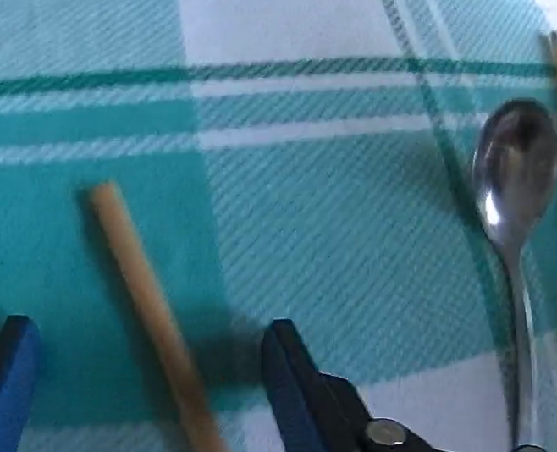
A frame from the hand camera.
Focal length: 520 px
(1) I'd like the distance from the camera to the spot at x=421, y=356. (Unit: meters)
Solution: 0.14 m
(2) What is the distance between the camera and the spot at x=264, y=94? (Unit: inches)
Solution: 6 in
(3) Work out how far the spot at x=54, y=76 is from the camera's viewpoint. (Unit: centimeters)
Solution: 14 cm
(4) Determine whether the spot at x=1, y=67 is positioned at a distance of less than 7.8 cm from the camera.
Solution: No
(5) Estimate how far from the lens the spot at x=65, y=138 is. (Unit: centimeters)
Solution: 13 cm
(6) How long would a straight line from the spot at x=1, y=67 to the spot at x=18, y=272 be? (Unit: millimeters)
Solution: 66 mm
